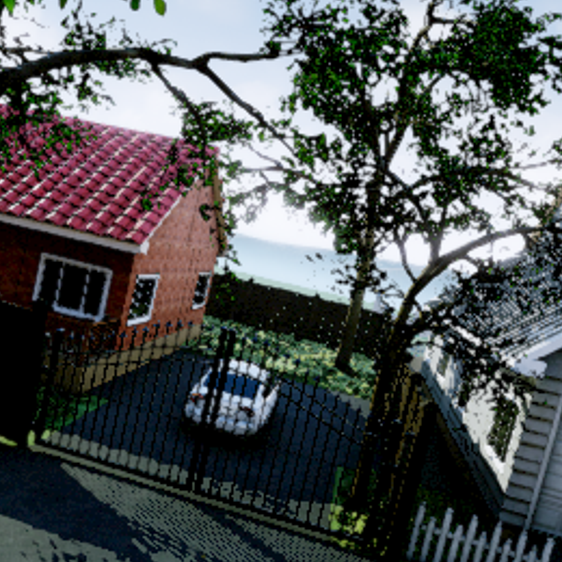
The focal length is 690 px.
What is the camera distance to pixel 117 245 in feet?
54.7

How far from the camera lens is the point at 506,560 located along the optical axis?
434 inches

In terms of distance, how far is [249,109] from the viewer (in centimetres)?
1312

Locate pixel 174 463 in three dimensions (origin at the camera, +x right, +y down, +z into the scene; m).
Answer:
(-2.11, 3.50, 12.89)

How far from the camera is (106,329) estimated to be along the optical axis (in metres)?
16.8

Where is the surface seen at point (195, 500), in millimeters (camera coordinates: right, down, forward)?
(-1521, 3761, 11573)

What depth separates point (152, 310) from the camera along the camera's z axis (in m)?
20.0

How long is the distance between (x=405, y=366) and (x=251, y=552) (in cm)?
783

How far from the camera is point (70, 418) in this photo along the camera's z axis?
1388cm

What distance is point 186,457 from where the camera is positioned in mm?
13367

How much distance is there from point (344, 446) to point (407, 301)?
5.32 meters

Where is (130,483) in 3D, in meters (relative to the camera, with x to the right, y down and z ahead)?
(-2.65, 3.50, 11.58)

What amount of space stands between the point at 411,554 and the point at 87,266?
1054cm

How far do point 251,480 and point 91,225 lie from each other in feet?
25.0

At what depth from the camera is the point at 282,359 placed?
26.6m

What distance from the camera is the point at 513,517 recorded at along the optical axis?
1278 centimetres

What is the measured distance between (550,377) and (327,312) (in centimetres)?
2172
